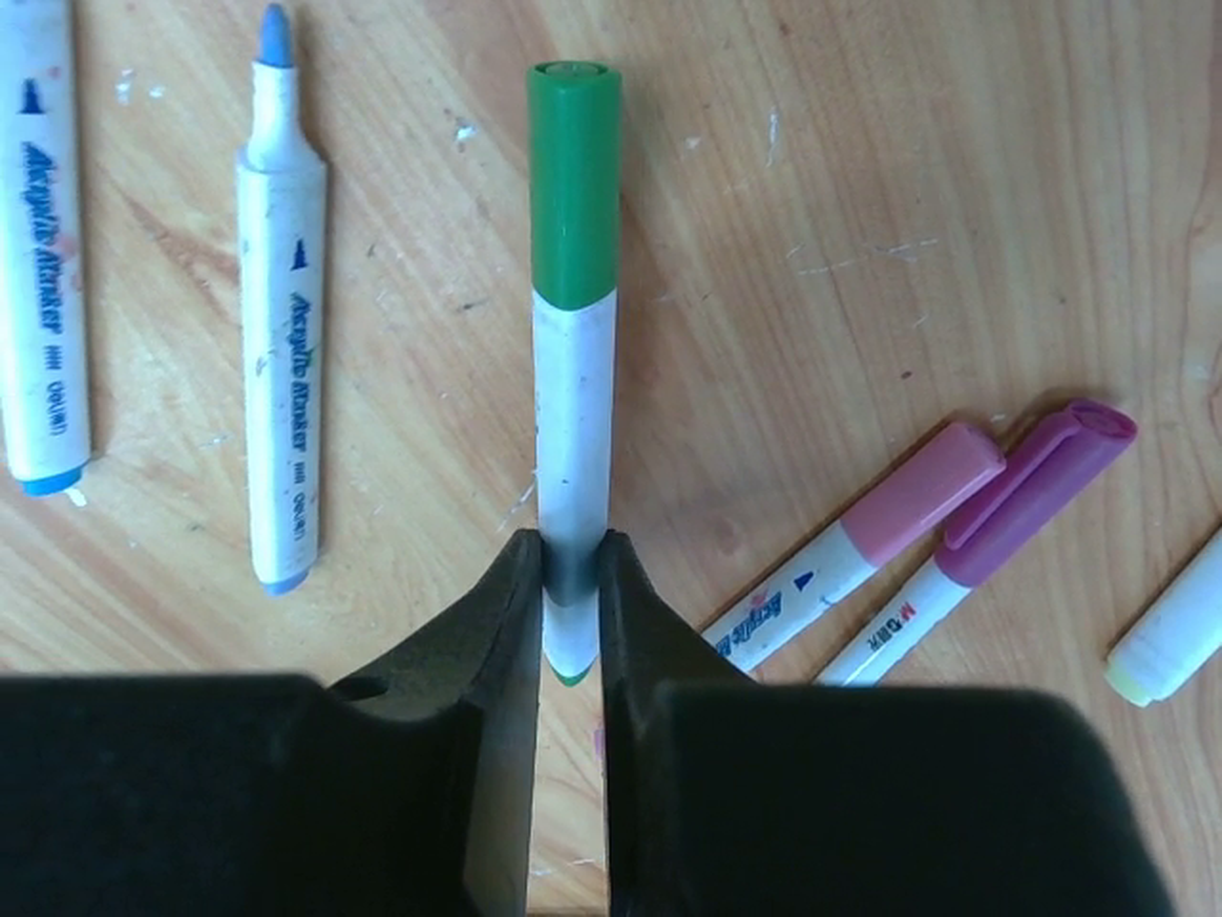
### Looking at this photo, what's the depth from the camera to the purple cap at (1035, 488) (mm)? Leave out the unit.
133

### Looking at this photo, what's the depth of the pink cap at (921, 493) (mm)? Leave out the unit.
137

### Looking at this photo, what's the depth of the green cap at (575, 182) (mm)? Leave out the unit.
96

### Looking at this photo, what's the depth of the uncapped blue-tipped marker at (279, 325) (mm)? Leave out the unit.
121

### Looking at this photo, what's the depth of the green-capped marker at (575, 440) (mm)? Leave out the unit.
121

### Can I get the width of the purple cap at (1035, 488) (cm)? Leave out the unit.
1.3

